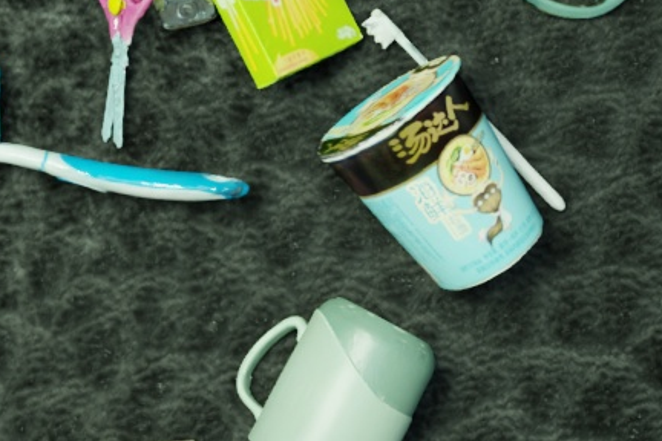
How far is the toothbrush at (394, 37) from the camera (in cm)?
93.4
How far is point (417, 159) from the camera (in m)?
0.834
